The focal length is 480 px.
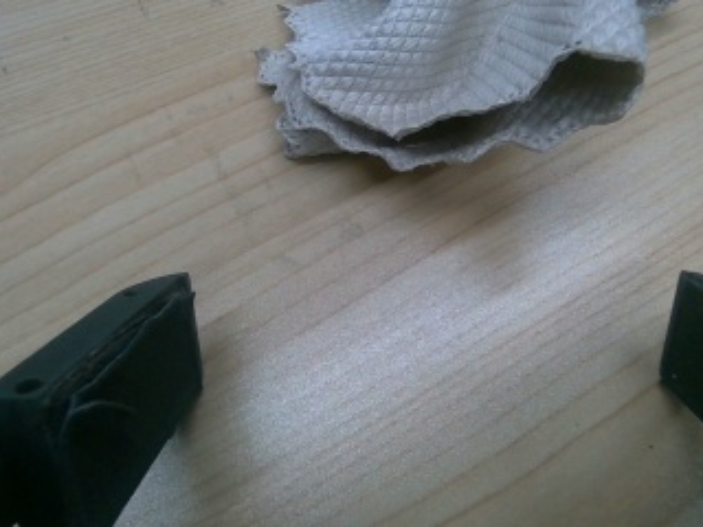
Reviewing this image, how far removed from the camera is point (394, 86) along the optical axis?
10.6 centimetres

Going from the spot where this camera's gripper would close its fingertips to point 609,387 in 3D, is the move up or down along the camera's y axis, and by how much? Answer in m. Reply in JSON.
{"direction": "down", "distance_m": 0.018}

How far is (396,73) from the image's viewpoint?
10.6 cm

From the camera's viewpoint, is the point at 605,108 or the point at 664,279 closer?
the point at 605,108

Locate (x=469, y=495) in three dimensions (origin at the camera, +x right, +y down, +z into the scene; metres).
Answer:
(0.021, 0.042, 0.084)

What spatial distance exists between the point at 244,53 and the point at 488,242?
8.8cm

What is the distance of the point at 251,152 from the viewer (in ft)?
0.397

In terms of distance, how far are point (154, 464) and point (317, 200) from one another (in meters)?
0.064

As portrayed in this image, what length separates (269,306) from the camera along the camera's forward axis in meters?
0.103

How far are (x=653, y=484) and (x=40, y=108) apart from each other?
0.551 ft

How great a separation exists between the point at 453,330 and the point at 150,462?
2.34 inches

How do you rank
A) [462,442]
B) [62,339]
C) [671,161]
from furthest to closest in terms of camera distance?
1. [671,161]
2. [462,442]
3. [62,339]

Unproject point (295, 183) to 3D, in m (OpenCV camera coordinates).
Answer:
(-0.013, -0.019, 0.116)

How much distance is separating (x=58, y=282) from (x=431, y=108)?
9.0 cm

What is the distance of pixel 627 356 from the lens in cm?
9.3

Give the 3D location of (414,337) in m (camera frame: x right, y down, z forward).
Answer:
(0.013, 0.015, 0.098)

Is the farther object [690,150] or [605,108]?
[690,150]

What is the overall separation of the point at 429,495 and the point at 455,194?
0.215 ft

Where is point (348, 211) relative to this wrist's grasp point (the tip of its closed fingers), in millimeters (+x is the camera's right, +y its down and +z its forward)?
(-18, -19, 0)

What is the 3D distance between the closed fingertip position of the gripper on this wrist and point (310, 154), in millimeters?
43

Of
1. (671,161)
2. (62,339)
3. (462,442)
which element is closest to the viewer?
(62,339)

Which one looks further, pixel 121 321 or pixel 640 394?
pixel 640 394

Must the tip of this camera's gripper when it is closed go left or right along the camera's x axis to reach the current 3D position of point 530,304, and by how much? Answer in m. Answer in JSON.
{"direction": "right", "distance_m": 0.021}

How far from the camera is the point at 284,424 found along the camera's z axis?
0.092m

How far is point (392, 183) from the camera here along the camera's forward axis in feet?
0.377

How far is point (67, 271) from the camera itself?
0.358 ft

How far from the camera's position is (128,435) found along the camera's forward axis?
0.220 ft
